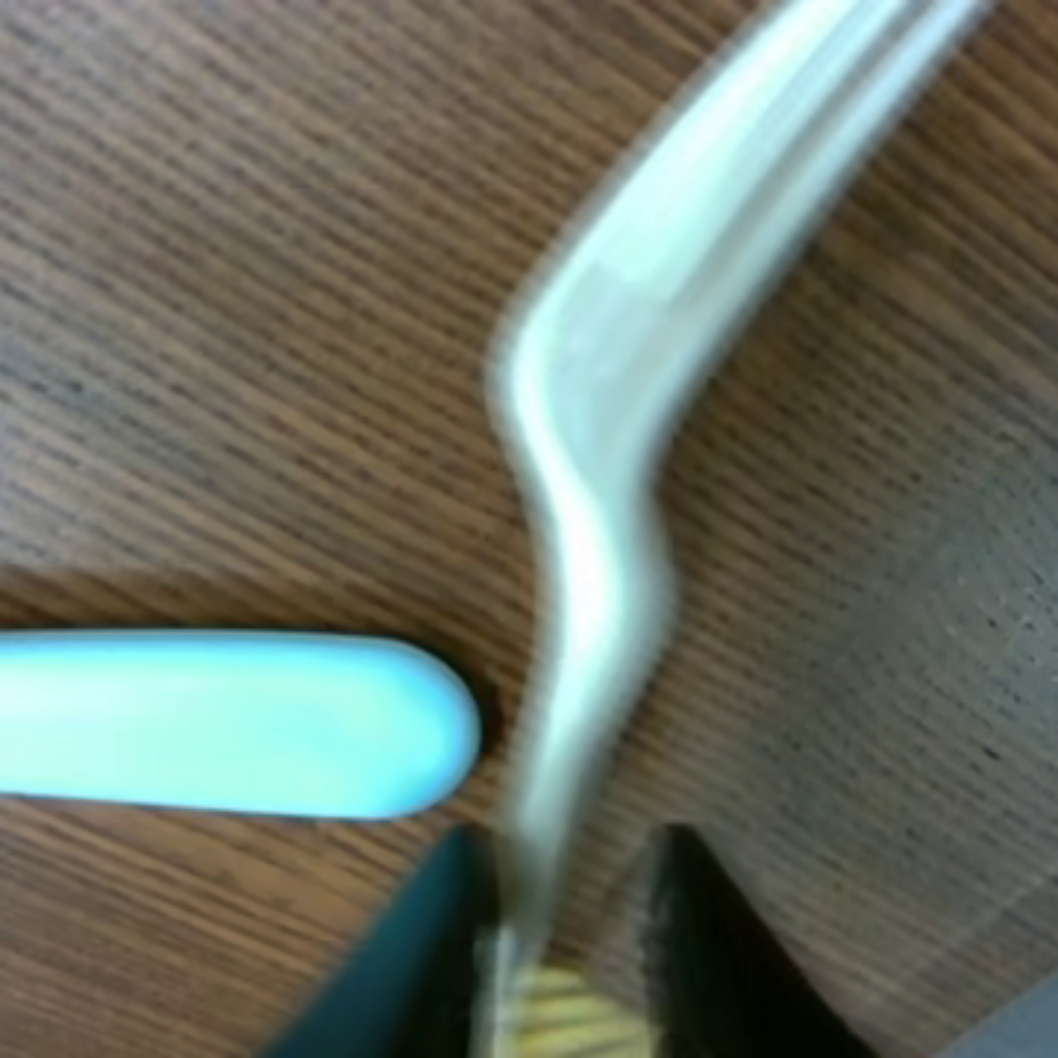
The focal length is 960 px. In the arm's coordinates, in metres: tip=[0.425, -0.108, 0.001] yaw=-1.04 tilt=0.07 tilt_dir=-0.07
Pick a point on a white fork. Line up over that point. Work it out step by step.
White fork: pixel (595, 530)
Spot straight below the gripper: (567, 788)
Gap right in the picture ≈ 0.003 m
Gap up in the picture ≈ 0.032 m
Picture right, in the arm's axes = (cos(yaw), sin(yaw)) = (cos(-1.04), sin(-1.04)) = (0.506, -0.862)
Picture up, in the arm's axes = (-sin(yaw), cos(yaw)) = (0.862, 0.506)
Move = gap right × picture right + gap up × picture up = 0.003 × (0.506, -0.862) + 0.032 × (0.862, 0.506) = (0.029, 0.014) m
New position = tip + move = (0.425, -0.108) + (0.029, 0.014) = (0.454, -0.094) m
Distance to move = √(0.029² + 0.014²) = 0.032 m
Lined up to begin with (within 0.02 m)? 0.032 ≥ 0.02, so no
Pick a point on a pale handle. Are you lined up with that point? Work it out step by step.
Pale handle: pixel (51, 721)
Spot straight below the gripper: (567, 788)
Gap right in the picture ≈ -0.052 m
Gap up in the picture ≈ 0.013 m
Picture right, in the arm's axes = (cos(yaw), sin(yaw)) = (cos(-1.04), sin(-1.04)) = (0.506, -0.862)
Picture up, in the arm's axes = (-sin(yaw), cos(yaw)) = (0.862, 0.506)
Move = gap right × picture right + gap up × picture up = -0.052 × (0.506, -0.862) + 0.013 × (0.862, 0.506) = (-0.015, 0.051) m
New position = tip + move = (0.425, -0.108) + (-0.015, 0.051) = (0.410, -0.057) m
Distance to move = √((-0.015)² + 0.051²) = 0.053 m
Lined up (within 0.02 m)? 0.053 ≥ 0.02, so no
